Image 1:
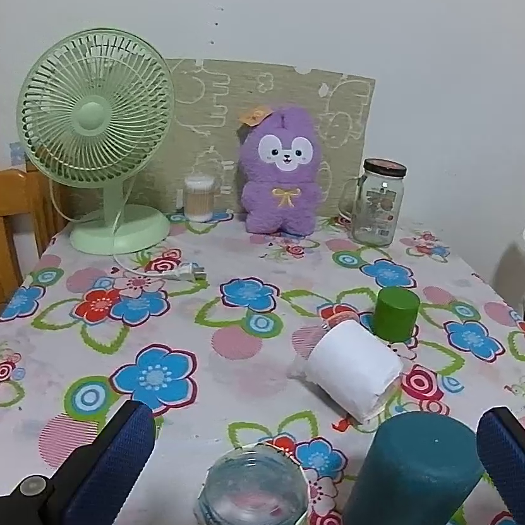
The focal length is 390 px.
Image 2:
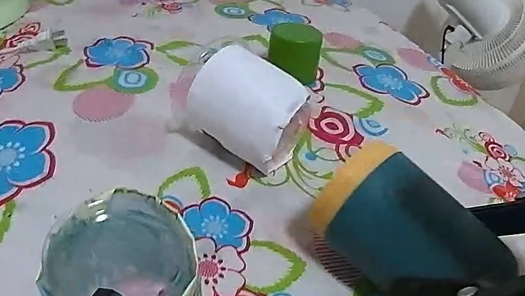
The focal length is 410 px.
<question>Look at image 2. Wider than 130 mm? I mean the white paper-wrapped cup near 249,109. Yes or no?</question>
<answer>No</answer>
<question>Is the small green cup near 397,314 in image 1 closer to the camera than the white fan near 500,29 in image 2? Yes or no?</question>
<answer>Yes</answer>
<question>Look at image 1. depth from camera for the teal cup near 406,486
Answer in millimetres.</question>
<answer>Approx. 173 mm</answer>
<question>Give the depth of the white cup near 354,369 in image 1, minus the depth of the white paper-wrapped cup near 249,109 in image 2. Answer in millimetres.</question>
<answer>60 mm</answer>
